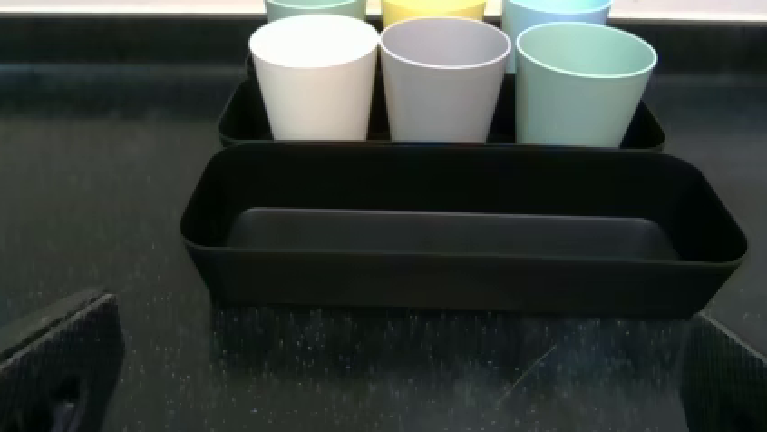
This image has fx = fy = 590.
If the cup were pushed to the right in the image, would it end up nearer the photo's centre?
no
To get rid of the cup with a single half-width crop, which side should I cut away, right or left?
right
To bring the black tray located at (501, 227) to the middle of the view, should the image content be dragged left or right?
left
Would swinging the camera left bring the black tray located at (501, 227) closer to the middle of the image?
no
